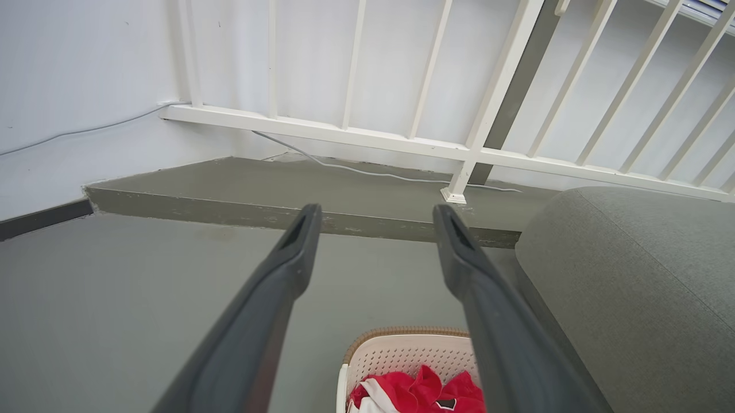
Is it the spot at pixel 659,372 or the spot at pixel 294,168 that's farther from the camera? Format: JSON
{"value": "spot at pixel 294,168"}
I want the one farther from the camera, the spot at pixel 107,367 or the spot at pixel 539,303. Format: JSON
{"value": "spot at pixel 539,303"}
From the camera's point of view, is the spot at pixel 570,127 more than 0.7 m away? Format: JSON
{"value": true}
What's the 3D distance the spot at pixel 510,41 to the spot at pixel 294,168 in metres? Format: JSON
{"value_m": 0.685}
